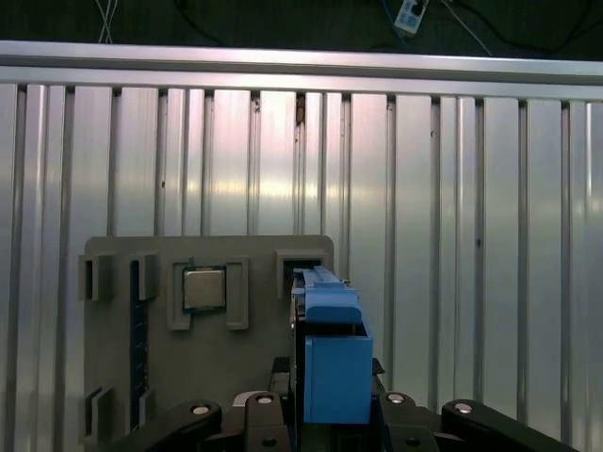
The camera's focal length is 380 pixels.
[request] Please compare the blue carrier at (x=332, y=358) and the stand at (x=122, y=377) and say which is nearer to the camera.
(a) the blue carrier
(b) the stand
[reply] (a)
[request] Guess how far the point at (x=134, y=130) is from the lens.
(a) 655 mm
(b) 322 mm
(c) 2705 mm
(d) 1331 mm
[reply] (b)
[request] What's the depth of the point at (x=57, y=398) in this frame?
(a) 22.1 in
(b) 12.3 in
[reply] (b)
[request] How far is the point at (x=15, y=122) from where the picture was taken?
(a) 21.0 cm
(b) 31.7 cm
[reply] (b)
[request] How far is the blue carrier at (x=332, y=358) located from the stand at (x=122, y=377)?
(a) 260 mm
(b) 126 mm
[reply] (a)
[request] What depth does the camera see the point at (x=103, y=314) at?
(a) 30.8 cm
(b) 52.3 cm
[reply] (a)
